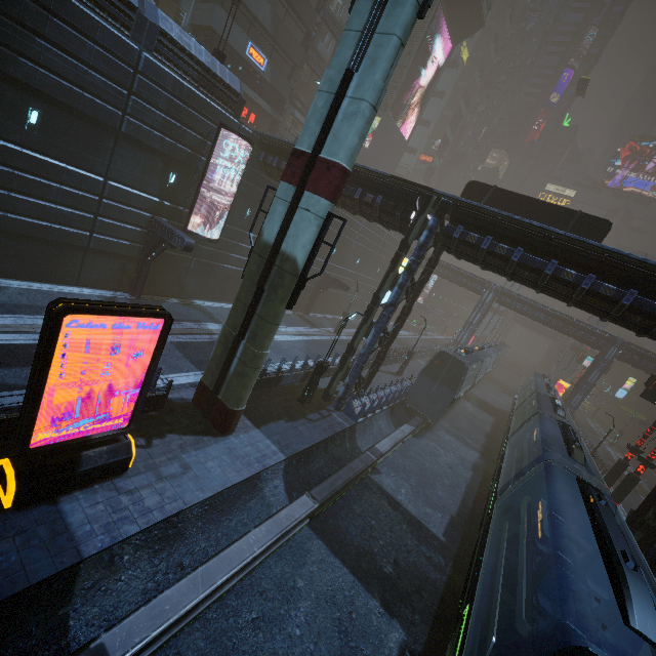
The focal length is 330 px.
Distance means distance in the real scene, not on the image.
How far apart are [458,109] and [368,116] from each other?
3187 inches

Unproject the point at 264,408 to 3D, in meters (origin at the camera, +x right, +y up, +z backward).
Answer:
(-2.92, -3.73, -15.20)

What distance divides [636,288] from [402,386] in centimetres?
1459

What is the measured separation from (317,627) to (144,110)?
21.8m

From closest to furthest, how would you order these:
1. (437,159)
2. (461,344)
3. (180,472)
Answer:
(180,472), (461,344), (437,159)

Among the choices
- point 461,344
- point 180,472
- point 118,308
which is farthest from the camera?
point 461,344

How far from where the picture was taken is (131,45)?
14.5 metres

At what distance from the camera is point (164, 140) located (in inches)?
681

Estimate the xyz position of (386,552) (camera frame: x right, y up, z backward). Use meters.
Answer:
(2.18, -8.33, -12.14)

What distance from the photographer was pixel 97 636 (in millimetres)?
6258

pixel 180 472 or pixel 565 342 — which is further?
pixel 565 342

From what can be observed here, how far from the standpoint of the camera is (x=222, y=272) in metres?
24.5

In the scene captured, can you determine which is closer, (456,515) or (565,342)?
(456,515)

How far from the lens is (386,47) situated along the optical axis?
909 cm

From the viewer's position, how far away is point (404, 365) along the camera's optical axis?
29359 mm

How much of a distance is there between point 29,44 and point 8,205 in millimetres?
6191

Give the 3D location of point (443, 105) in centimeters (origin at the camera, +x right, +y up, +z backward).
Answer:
(2533, 4898, -7206)

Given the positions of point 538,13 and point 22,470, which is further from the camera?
point 538,13

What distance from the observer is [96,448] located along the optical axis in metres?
8.30

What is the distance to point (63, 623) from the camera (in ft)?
21.3

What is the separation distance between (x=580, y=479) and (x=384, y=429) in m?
11.5

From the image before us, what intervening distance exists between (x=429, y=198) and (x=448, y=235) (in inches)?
79.3

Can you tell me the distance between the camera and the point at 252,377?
1176 centimetres
